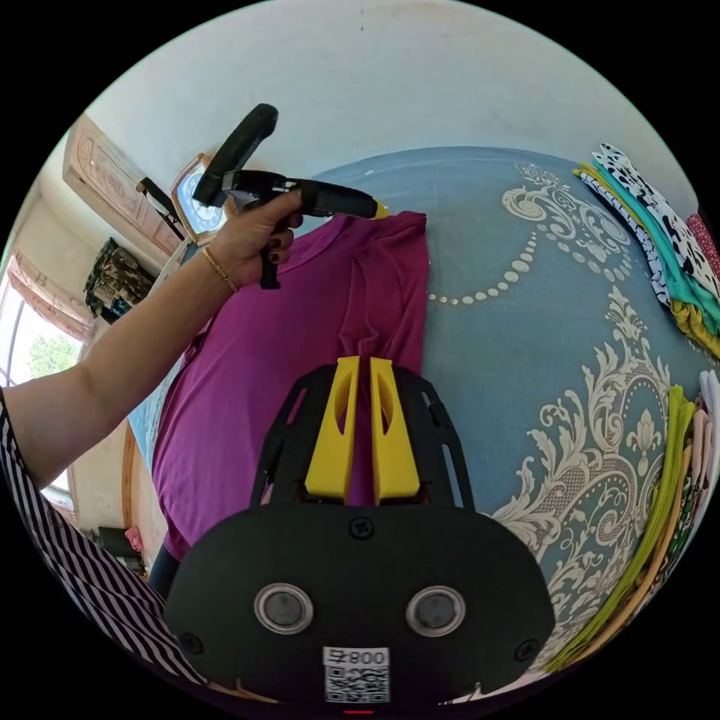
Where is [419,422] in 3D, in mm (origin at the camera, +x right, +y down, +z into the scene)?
(25, 23, 82)

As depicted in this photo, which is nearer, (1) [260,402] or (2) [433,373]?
(2) [433,373]

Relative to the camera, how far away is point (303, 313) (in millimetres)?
246

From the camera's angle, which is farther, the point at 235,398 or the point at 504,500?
the point at 235,398

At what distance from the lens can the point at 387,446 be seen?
0.073 meters

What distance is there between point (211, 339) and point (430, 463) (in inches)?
14.42

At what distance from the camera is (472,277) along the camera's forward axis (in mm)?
196

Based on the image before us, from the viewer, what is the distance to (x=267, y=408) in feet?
0.728

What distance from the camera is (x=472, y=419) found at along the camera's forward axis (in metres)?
0.155

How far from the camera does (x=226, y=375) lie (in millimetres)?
259

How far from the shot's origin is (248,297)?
29.8cm

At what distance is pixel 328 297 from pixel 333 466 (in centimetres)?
21.3

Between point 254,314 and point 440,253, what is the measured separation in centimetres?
26.1

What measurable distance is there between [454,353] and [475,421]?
2.44 inches

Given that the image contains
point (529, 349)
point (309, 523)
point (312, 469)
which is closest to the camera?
point (309, 523)

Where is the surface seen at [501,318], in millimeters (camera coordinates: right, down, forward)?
(137, -46, 171)

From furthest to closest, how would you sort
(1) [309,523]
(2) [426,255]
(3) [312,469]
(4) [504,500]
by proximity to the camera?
(2) [426,255] > (4) [504,500] > (3) [312,469] > (1) [309,523]

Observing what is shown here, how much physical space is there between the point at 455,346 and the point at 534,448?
0.370ft

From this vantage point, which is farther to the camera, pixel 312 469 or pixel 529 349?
pixel 529 349

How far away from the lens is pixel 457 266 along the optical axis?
0.206m

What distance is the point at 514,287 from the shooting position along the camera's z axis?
0.574ft

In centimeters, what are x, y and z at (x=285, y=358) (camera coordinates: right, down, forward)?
(-8.3, -0.9, 23.4)

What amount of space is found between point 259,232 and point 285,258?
0.140ft
